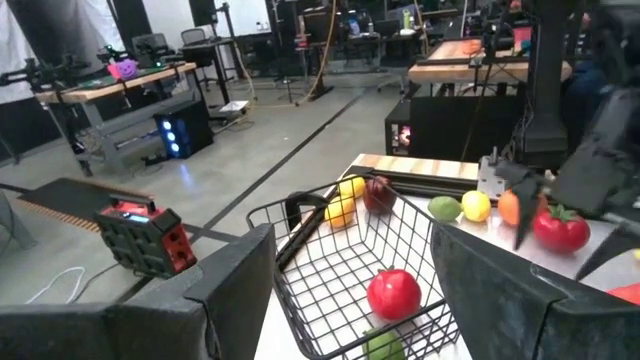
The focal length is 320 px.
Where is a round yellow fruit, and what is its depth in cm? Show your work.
Position in the image: (476, 203)
Edges: (476, 191), (476, 221)
Size in pixels = 221 - 191 = 30 px
Physical size ~ 5.5 cm
Distance = focal length * physical size / size in pixels = 320 * 5.5 / 30 = 58.7 cm
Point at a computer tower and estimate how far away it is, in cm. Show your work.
Position in the image: (183, 120)
Edges: (177, 105), (194, 153)
Size in pixels = sqrt((194 - 177)**2 + (153 - 105)**2) = 51 px
Physical size ~ 52.4 cm
Distance = focal length * physical size / size in pixels = 320 * 52.4 / 51 = 328.8 cm
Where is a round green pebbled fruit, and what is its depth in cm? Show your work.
Position in the image: (445, 208)
Edges: (434, 198), (455, 218)
Size in pixels = sqrt((455 - 434)**2 + (218 - 198)**2) = 29 px
Physical size ~ 5.2 cm
Distance = focal length * physical size / size in pixels = 320 * 5.2 / 29 = 57.4 cm
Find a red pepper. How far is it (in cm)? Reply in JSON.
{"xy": [561, 229], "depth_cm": 48.1}
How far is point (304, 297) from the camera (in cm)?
49.8
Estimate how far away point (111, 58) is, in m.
3.54
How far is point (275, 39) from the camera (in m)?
5.22
